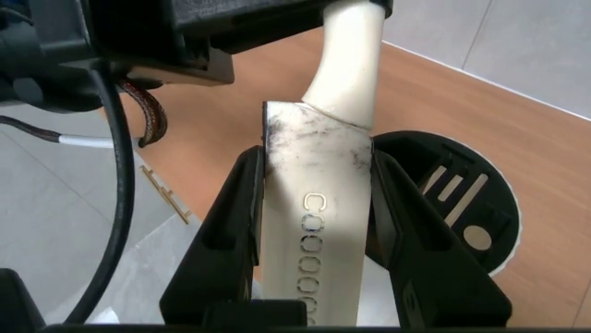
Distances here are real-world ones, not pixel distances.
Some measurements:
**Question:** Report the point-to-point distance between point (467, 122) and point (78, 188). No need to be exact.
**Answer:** approx 109 cm

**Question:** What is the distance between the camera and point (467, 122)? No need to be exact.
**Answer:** 57 cm or so.

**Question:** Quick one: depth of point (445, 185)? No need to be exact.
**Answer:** The camera is 26 cm from point (445, 185).

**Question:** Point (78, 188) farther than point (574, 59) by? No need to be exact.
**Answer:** Roughly 48 cm farther from the camera.

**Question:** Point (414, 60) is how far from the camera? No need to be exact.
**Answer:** Maybe 68 cm.

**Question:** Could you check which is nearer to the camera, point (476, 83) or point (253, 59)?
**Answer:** It looks like point (476, 83) is nearer.

